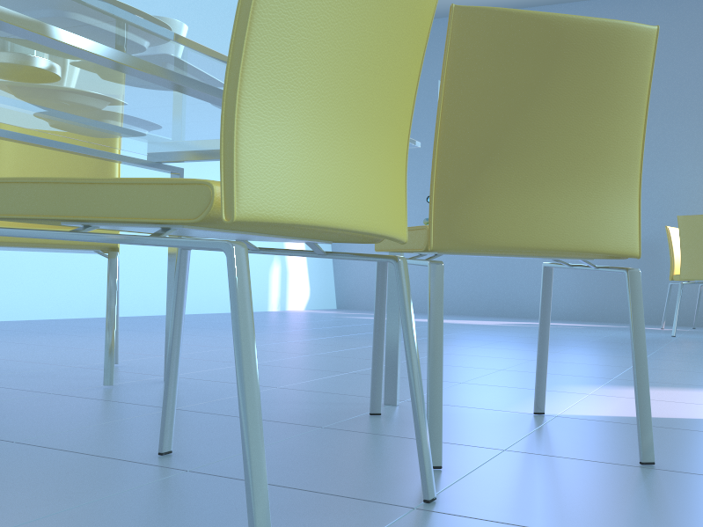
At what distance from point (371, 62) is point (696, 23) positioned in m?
5.63

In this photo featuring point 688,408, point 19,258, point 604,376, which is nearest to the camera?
point 688,408

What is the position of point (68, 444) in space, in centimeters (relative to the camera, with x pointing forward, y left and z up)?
(128, 46, -29)

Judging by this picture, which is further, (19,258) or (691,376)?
(19,258)

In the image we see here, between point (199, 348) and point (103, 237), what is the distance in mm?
2206

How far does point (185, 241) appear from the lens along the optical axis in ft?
2.41

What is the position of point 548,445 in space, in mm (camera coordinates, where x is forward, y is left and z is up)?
(1349, -346, -319)

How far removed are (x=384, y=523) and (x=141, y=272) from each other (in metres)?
4.30

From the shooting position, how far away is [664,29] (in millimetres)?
5756

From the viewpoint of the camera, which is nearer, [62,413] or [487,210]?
[487,210]

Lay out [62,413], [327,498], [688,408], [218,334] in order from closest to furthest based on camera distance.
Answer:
[327,498]
[62,413]
[688,408]
[218,334]

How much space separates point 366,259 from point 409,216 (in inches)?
224

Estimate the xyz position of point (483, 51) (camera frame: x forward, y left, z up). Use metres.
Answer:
(1.18, -0.20, 0.32)

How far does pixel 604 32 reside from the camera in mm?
1191

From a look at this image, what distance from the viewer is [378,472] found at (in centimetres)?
113

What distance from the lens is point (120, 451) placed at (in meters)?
1.23

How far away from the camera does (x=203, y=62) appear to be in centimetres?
111

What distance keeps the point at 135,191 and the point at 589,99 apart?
2.49 ft

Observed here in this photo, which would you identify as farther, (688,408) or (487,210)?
(688,408)

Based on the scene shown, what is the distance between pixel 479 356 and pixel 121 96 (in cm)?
191

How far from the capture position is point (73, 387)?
1896 millimetres

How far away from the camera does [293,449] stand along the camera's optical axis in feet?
4.20

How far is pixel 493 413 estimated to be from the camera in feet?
5.45
